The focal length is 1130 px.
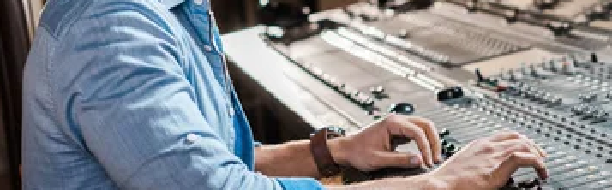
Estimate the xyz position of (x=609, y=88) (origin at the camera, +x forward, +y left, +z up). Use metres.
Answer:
(2.44, -0.66, 0.02)

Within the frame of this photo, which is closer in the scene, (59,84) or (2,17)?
(59,84)

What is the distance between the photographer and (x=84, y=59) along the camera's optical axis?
61.8 inches

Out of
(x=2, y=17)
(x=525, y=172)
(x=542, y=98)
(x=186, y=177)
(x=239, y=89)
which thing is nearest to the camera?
(x=186, y=177)

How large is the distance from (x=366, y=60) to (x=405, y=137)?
115 cm

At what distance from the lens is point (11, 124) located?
3594 millimetres

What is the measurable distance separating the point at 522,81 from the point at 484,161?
0.89 meters

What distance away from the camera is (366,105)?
107 inches

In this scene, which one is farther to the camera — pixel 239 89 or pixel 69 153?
pixel 239 89

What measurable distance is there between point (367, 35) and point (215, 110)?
1.93 m

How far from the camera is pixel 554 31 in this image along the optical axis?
3.18 m

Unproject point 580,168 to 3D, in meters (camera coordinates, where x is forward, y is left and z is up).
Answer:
(1.88, -0.46, -0.12)

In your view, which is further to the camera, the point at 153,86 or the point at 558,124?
the point at 558,124

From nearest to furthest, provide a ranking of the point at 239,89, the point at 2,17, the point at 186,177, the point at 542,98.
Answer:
the point at 186,177, the point at 542,98, the point at 2,17, the point at 239,89

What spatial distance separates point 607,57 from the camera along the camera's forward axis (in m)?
2.77

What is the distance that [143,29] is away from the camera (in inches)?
63.6

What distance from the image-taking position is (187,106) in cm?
157

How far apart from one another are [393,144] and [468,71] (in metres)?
0.80

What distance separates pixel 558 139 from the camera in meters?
2.10

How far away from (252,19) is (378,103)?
10.3ft

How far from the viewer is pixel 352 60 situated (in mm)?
3335

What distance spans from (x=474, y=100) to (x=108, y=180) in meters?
1.13

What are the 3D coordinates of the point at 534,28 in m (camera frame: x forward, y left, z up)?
(3.33, -0.68, 0.20)
